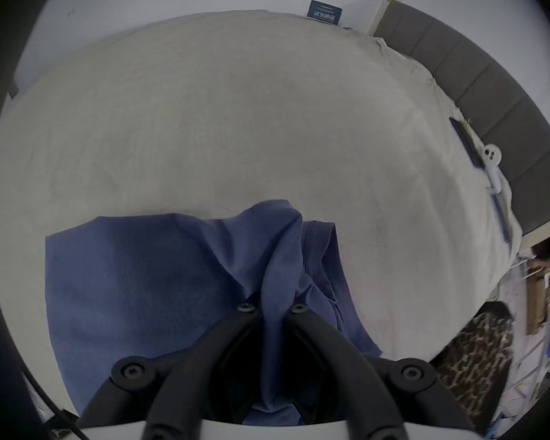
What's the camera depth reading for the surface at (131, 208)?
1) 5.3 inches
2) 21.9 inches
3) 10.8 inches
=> 1
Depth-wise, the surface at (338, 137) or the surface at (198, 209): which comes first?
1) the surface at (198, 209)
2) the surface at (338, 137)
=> 1
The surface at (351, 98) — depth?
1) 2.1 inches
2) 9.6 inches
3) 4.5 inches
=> 2
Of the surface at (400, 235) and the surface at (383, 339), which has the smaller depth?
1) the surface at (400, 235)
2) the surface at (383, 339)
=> 2
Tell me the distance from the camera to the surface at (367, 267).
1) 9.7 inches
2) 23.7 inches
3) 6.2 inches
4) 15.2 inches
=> 3
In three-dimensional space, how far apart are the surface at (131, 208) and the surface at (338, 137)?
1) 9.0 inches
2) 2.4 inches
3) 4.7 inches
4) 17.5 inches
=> 1
